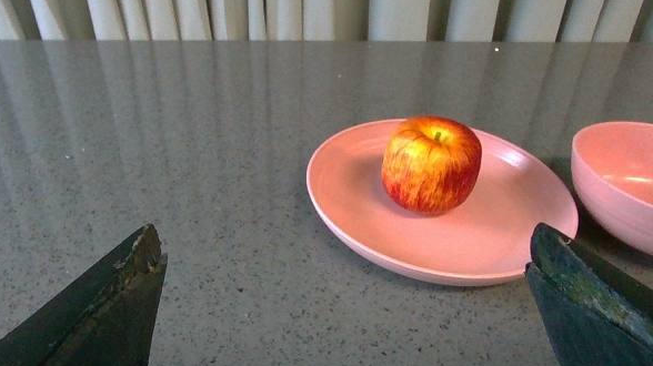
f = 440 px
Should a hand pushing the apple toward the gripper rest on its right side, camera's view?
yes
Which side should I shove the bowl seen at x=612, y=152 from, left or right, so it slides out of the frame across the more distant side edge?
right
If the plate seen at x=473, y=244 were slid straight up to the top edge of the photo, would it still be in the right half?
yes
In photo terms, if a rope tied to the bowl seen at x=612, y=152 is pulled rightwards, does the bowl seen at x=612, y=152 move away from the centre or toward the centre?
away from the centre
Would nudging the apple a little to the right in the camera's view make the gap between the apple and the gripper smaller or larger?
larger
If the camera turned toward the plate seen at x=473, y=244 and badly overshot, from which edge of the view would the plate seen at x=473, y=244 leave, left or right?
left
